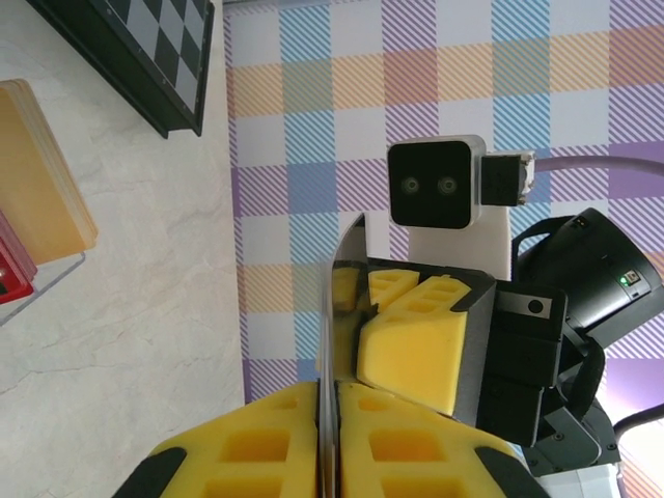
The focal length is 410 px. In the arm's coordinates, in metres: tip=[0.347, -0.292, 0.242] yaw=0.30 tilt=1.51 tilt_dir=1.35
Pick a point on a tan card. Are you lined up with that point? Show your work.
Tan card: at (36, 176)
Where the gripper would land if it went straight down: left of the picture
Offset right in the picture ≈ 0.025 m
Offset up in the picture ≈ 0.115 m
Picture right, in the arm's axes = (cos(yaw), sin(yaw)) = (cos(0.30), sin(0.30)) = (0.955, 0.296)
Picture up, in the arm's axes = (-sin(yaw), cos(yaw)) = (-0.296, 0.955)
Move = offset right · picture right + offset up · picture up = 0.025 · (0.955, 0.296) + 0.115 · (-0.296, 0.955) = (-0.010, 0.117) m
New position = tip + move = (0.347, -0.292) + (-0.010, 0.117) = (0.337, -0.175) m
Distance to move = √((-0.010)² + 0.117²) = 0.117 m
Lined up (within 0.02 m)? 0.117 ≥ 0.02, so no
